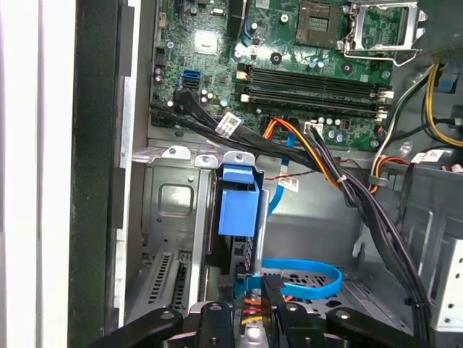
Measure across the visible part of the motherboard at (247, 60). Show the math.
Real span: about 24.3 cm
Edge pixels: (154, 48), (389, 80)
Apparent span = sqrt((389 - 154)^2 + (80 - 48)^2) = 237 px
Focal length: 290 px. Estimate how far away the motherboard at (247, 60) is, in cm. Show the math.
Distance = focal length * real span / apparent span = 290 * 24.3 / 237 = 29.7 cm
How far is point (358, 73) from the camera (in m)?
0.298
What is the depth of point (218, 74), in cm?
28.6
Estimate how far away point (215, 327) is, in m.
0.096
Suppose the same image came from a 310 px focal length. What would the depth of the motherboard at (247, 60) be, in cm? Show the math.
Distance = focal length * real span / apparent span = 310 * 24.3 / 237 = 31.8 cm
